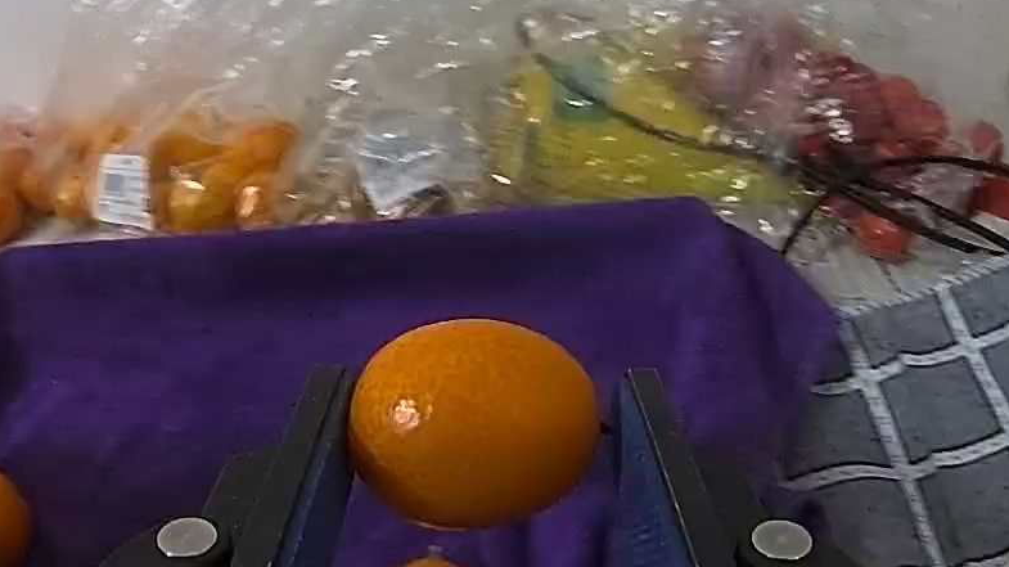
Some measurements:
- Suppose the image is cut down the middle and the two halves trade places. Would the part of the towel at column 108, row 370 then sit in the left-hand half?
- No
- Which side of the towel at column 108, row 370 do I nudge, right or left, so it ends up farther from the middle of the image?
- Right
